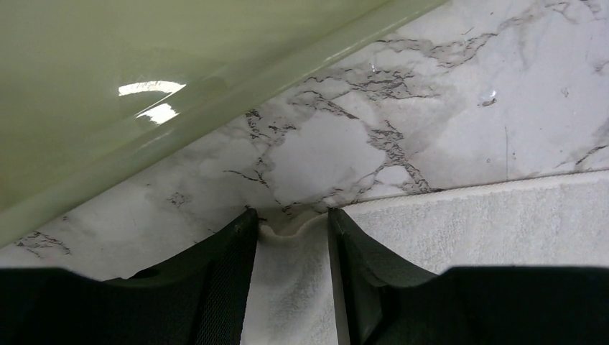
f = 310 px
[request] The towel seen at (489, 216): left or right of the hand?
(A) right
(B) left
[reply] A
